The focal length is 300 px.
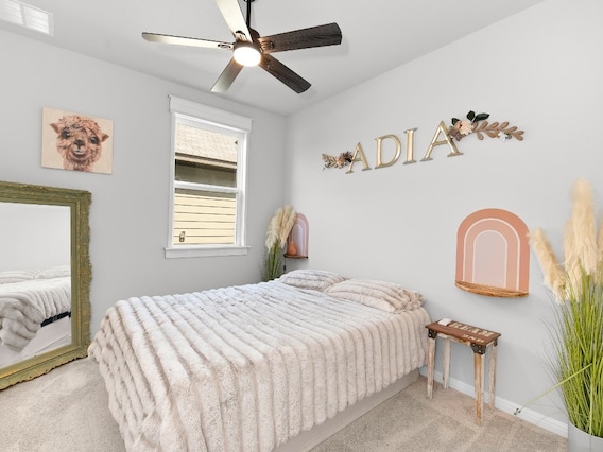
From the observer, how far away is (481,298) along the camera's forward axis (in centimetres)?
236

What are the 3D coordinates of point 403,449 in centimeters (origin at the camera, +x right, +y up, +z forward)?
(60, -132, 177)

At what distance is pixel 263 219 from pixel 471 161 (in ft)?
8.36

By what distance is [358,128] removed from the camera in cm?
328

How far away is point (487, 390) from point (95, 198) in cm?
377

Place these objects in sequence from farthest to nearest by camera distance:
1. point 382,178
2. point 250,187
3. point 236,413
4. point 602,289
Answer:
point 250,187, point 382,178, point 602,289, point 236,413

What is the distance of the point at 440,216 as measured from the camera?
261 cm

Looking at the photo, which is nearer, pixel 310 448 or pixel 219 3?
pixel 219 3

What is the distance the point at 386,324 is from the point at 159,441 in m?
1.57

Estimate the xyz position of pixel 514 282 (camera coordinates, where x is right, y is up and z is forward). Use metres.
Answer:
(1.54, -0.41, 2.20)

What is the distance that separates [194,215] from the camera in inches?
141

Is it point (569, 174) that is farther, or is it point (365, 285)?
point (365, 285)

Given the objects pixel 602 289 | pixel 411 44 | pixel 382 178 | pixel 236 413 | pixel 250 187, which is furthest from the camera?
pixel 250 187

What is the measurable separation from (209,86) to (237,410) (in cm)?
325

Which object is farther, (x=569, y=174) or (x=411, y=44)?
(x=411, y=44)

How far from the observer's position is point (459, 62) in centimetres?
249

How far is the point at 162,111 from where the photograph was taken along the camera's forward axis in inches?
126

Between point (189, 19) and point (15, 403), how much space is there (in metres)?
3.06

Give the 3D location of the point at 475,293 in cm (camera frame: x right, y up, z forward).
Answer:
(133, -52, 231)

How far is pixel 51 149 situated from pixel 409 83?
333 cm

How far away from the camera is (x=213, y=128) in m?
3.63

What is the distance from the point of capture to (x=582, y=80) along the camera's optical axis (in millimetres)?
1945

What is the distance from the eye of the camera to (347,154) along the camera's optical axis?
3351mm
